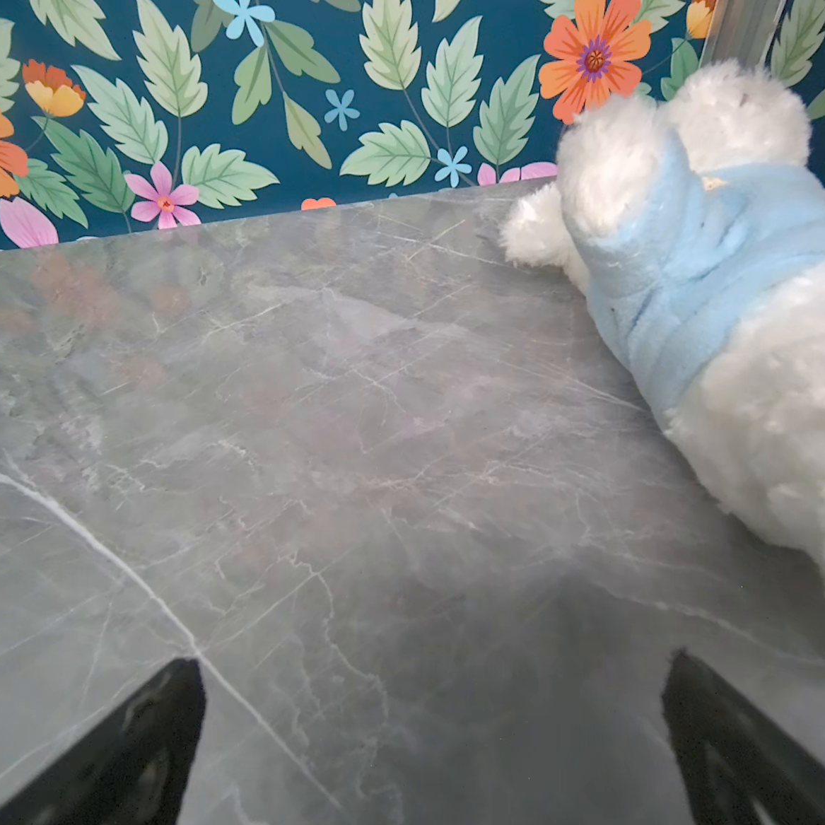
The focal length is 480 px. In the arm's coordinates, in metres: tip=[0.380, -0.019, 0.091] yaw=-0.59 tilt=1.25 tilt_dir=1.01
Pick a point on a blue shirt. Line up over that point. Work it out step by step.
Blue shirt: pixel (684, 302)
Where the gripper would land: (437, 774)
Gap right in the image ≈ 0.092 m
Gap up in the image ≈ 0.112 m
Image right, in the arm's axes = (cos(yaw), sin(yaw)) = (cos(-0.59), sin(-0.59)) = (0.831, -0.556)
Image up, in the arm's axes = (-sin(yaw), cos(yaw)) = (0.556, 0.831)
Move = gap right · image right + gap up · image up = 0.092 · (0.831, -0.556) + 0.112 · (0.556, 0.831) = (0.139, 0.042) m
New position = tip + move = (0.380, -0.019) + (0.139, 0.042) = (0.519, 0.023) m
Length of the move = √(0.139² + 0.042²) = 0.145 m
Lined up to begin with (within 0.02 m)? 0.145 ≥ 0.02, so no
